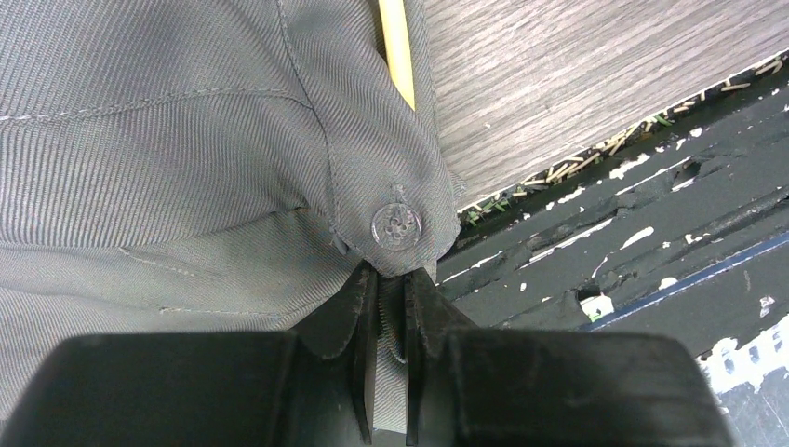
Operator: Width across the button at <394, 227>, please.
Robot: The button at <394, 227>: about 0.016 m.
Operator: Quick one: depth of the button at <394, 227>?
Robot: It's 0.131 m away.
